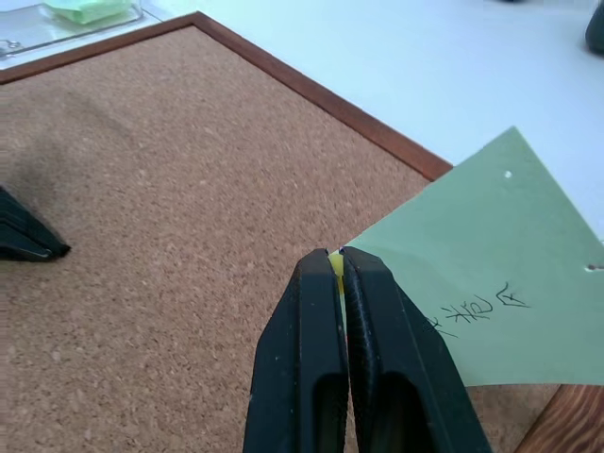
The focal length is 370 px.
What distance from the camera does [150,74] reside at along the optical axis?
27.9 centimetres

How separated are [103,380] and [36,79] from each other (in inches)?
9.79

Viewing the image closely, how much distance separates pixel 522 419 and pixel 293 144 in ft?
0.569

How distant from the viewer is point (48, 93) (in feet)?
0.856

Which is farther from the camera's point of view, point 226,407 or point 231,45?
point 231,45

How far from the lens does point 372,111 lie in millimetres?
262

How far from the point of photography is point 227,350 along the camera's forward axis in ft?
0.478

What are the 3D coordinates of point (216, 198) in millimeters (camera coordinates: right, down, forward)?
(-43, -15, 197)

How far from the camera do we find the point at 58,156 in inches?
8.57

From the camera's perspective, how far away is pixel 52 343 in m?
0.146

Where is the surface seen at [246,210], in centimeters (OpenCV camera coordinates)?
(-2.6, -0.8, 19.2)

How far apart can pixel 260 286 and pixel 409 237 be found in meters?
0.080

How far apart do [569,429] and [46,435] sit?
180mm

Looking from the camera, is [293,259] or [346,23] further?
[346,23]

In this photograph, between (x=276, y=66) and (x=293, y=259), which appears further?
(x=276, y=66)

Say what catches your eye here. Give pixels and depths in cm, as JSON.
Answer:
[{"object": "green note", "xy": [473, 263], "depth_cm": 9.8}]

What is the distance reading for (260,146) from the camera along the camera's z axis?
22.5 centimetres

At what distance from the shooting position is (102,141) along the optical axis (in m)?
0.226
